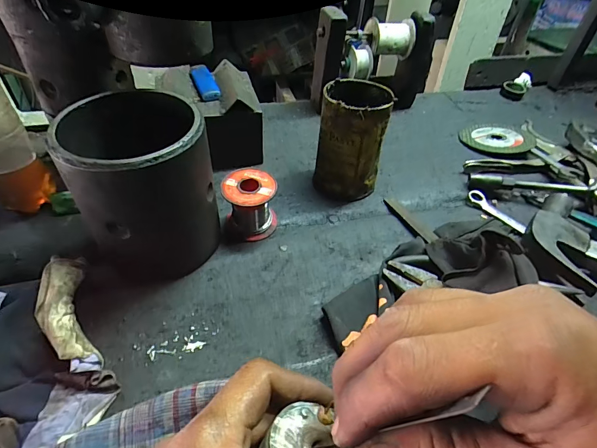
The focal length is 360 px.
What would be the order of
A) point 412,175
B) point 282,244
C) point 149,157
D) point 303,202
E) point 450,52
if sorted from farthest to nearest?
point 450,52, point 412,175, point 303,202, point 282,244, point 149,157

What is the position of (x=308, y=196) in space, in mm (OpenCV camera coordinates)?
(12, -33, 425)

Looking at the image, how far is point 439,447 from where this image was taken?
125 mm

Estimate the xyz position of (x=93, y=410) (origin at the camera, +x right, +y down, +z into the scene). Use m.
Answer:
(-0.144, 0.131, 0.252)

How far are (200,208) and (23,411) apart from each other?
0.610 feet

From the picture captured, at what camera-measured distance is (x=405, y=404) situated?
0.115 meters

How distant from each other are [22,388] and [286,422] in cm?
21.5

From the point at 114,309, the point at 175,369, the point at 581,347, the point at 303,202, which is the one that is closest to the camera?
the point at 581,347

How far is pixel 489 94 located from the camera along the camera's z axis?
2.266 ft

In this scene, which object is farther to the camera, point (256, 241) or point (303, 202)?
point (303, 202)

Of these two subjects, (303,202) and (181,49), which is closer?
(181,49)

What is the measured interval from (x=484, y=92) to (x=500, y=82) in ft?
0.165

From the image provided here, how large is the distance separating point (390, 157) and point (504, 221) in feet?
0.533

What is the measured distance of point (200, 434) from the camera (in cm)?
14.5

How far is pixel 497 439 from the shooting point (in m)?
0.120

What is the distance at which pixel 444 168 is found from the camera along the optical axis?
0.479 meters

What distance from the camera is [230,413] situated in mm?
155

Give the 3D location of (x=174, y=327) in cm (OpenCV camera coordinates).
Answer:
(-10.5, 8.7, 30.3)

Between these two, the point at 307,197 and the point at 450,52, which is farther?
the point at 450,52

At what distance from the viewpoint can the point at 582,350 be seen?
10.1cm

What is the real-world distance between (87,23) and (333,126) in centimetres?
23.4

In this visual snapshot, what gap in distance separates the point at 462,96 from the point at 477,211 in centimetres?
34.5

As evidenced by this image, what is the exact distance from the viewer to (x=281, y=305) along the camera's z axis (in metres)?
0.319
